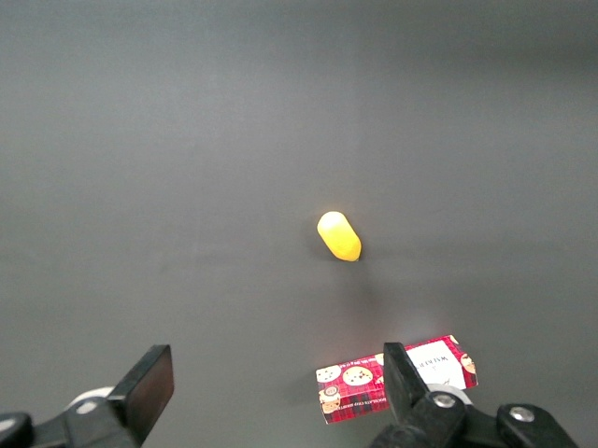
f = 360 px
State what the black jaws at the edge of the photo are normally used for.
Gripping and picking up objects.
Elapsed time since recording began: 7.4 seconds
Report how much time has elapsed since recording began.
7.4 seconds have elapsed since recording began.
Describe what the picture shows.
A small yellow object and a red patterned box with cartoon faces lie on a plain grey surface, with black gripper fingers at the bottom of the view.
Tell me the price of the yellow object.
Can't tell from the photo.
the red snack box @ x=359, y=388 further than 1.3 m from cam
nope
Note to self: check how much farther the point at x=472, y=305 is from the camera than the point at x=392, y=357. Give it in m. No need to be exact.
~0.48 m
